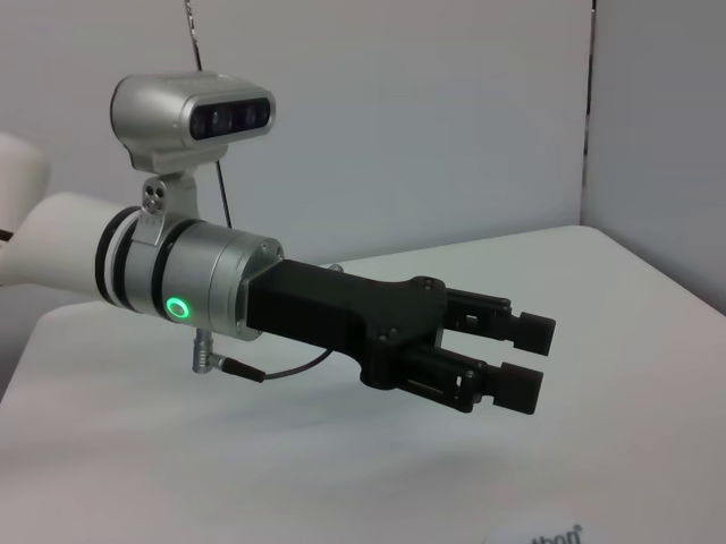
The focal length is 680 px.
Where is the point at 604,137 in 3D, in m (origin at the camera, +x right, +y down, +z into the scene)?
(0.244, -0.143, 0.724)

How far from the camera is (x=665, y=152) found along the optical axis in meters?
0.64

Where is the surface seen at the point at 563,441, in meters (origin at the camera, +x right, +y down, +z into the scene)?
(0.125, 0.109, 0.448)

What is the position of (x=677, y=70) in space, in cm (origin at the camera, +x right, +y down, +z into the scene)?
(26.5, -17.6, 59.9)

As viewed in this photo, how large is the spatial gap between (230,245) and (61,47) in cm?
37.8

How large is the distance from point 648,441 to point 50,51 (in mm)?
566

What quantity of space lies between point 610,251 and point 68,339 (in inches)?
20.55

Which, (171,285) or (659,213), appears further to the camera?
(659,213)

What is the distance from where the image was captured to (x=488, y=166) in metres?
0.75

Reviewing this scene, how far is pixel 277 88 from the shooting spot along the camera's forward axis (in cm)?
65.5

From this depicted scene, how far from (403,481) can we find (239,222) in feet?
1.20

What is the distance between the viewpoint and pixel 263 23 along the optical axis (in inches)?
24.67

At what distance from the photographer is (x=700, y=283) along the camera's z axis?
0.63m

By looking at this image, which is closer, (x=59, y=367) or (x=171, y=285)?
(x=171, y=285)

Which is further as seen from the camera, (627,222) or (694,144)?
(627,222)

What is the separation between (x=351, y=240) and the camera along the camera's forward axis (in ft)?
2.44

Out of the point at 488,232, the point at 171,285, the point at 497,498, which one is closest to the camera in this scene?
the point at 171,285

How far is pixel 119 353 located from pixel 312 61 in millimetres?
318

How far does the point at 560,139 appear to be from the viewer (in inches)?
29.69

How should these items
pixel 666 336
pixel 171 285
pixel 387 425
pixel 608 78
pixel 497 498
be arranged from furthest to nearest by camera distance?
1. pixel 608 78
2. pixel 666 336
3. pixel 387 425
4. pixel 497 498
5. pixel 171 285

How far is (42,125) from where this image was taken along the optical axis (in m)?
0.62

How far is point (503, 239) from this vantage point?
0.74 m

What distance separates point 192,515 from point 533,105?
530mm
